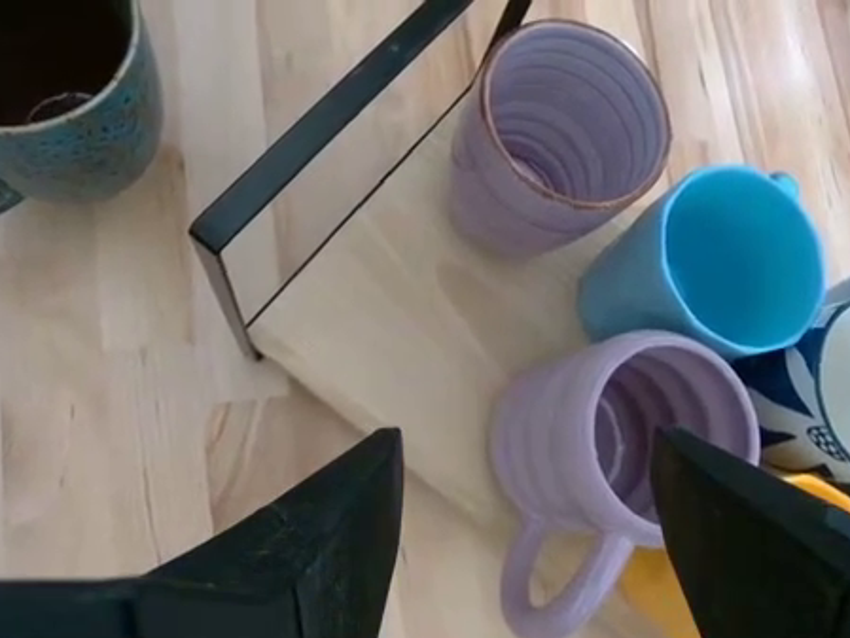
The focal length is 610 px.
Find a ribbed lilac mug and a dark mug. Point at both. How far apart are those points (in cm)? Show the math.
Ribbed lilac mug: pixel (563, 133), depth: about 31.1 cm
Dark mug: pixel (16, 78), depth: about 30.7 cm
Difference across the image: about 27.9 cm
Depth difference = 31.1 - 30.7 = 0.4 cm
Straight-line distance = sqrt(difference across the image^2 + depth difference^2) = sqrt(27.9^2 + 0.4^2) = 27.9 cm
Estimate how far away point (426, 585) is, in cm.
34.9
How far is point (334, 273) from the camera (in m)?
0.322
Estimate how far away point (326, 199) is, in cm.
37.3
